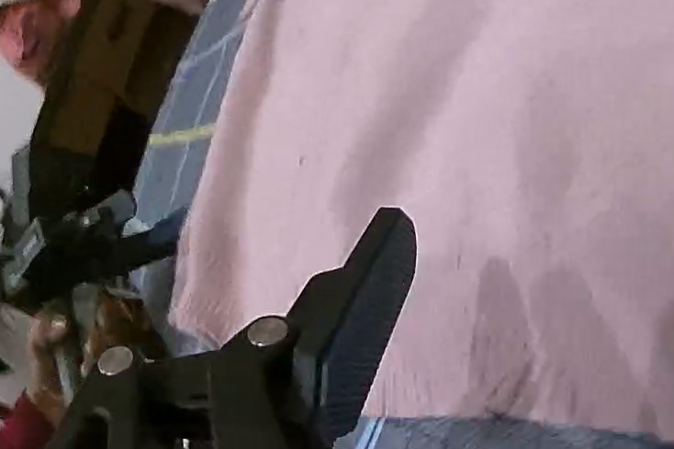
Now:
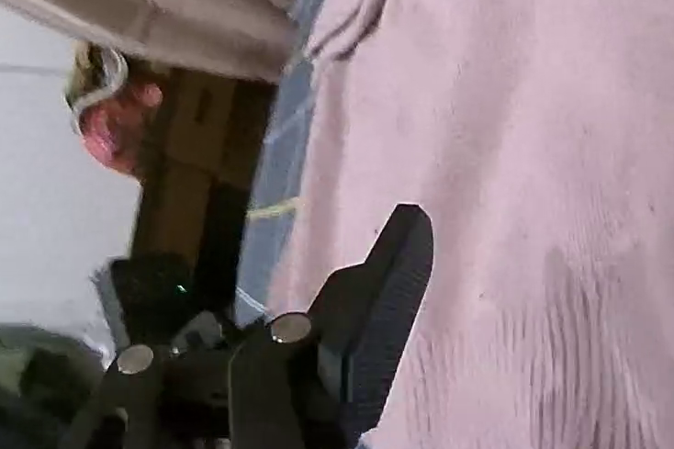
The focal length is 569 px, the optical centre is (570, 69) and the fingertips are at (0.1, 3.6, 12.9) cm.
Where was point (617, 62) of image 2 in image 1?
[591, 33]
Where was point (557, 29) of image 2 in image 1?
out of view
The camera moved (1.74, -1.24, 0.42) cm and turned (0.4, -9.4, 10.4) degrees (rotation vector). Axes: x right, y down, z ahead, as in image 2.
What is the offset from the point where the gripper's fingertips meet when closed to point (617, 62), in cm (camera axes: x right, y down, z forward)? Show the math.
Same point in image 1: (591, 33)
Lens distortion: small
With the camera's turn undone = (591, 33) rotated by (-0.4, 9.4, -10.4) degrees = (679, 25)
Shift in x = 679 − 617 = 62 px
Pixels from centre = 679 − 570 = 109 px
Depth = (focal length × move right − pixels from centre × move ahead) ÷ shift = (569 × 1.74 − 109 × 0.42) ÷ 62 = (990.06 − 45.78) ÷ 62 = 944.28 ÷ 62 = 15.2 cm
Right of the camera = (x − centre x) × depth ÷ focal length = (617 − 570) × 15.2 ÷ 569 = 1.3 cm
Down from the camera = (y − centre y) × depth ÷ focal length = (62 − 69) × 15.2 ÷ 569 = -0.2 cm
From the fingertips = (right, down, depth) − fingertips = (1.3, -0.2, 15.2) − (0.1, 3.6, 12.9) = (1.2, -3.8, 2.3) cm
Between the fingers? no
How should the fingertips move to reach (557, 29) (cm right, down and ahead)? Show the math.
Same point in image 1: out of view, so can't triangulate
Estimated depth ≈ 18.5 cm
Right of the camera = (x − centre x) × depth ÷ focal length = (557 − 570) × 18.5 ÷ 569 = -0.4 cm
Down from the camera = (y − centre y) × depth ÷ focal length = (29 − 69) × 18.5 ÷ 569 = -1.3 cm
From the fingertips = (right, down, depth) − fingertips = (-0.4, -1.3, 18.5) − (0.1, 3.6, 12.9) = (-0.5, -4.9, 5.6) cm
Between the fingers? no
